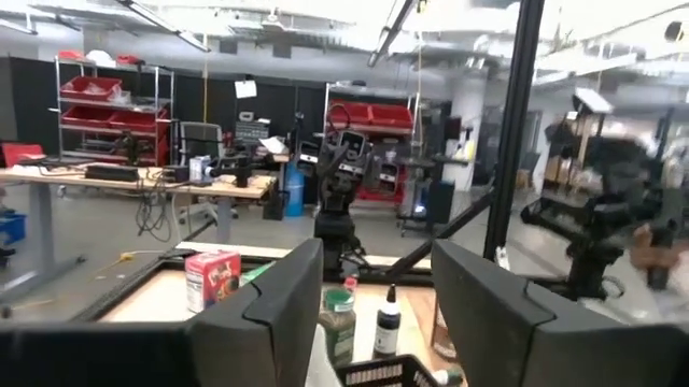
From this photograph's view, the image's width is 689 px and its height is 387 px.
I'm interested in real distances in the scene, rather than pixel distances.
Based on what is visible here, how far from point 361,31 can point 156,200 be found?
3.108 metres

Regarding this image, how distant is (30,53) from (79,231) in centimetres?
278.6

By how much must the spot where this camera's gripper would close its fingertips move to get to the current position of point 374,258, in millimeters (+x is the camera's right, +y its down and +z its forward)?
(62, 149, 835)

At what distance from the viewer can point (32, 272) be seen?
2364 millimetres

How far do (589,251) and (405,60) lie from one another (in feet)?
14.004

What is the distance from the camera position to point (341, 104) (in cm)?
420.3

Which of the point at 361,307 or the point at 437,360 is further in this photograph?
the point at 361,307

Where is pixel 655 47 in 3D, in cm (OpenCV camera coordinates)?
(338.8, -164.0, 380.1)

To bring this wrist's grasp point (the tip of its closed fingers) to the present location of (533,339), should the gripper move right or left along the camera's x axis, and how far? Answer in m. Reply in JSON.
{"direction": "right", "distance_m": 0.021}

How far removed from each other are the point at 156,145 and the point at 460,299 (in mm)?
4370

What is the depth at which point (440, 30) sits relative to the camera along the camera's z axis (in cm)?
416.0

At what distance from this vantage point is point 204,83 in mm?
4329

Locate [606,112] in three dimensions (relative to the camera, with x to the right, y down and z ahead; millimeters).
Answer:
(2890, -940, 3844)

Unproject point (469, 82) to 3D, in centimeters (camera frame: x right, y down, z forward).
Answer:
(157.0, -146.7, 444.9)

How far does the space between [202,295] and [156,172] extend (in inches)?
76.84

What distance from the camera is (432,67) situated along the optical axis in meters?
4.486

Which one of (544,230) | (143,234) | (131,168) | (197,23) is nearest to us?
(544,230)

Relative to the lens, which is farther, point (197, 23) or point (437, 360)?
point (197, 23)

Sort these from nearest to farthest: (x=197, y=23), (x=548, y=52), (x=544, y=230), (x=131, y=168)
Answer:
1. (x=544, y=230)
2. (x=131, y=168)
3. (x=548, y=52)
4. (x=197, y=23)

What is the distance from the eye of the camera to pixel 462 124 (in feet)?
13.543

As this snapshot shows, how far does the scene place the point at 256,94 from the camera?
14.481ft

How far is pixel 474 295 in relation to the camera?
0.078 metres

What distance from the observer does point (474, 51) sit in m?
4.346

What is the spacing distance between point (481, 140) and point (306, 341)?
4063mm

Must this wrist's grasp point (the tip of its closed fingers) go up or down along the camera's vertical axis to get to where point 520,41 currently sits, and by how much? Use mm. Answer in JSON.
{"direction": "up", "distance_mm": 339}

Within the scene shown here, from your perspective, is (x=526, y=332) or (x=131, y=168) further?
(x=131, y=168)

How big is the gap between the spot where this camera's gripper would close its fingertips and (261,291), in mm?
48
